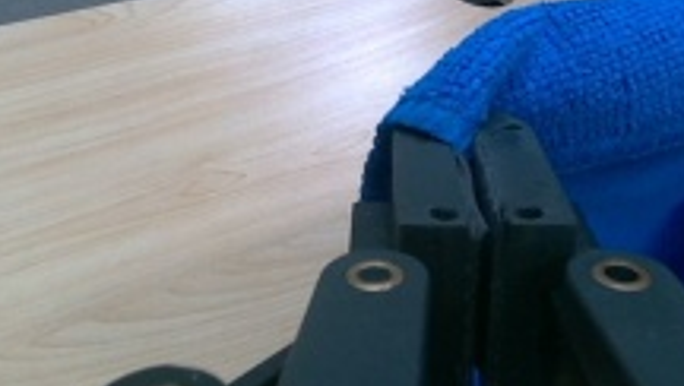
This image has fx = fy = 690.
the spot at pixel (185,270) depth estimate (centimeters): 30.6
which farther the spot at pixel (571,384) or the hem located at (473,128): hem located at (473,128)
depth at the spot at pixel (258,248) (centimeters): 31.6
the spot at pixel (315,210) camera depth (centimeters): 33.4
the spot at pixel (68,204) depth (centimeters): 33.0
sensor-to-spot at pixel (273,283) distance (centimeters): 30.4
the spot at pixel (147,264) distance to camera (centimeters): 30.8
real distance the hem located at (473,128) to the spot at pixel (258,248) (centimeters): 22.3
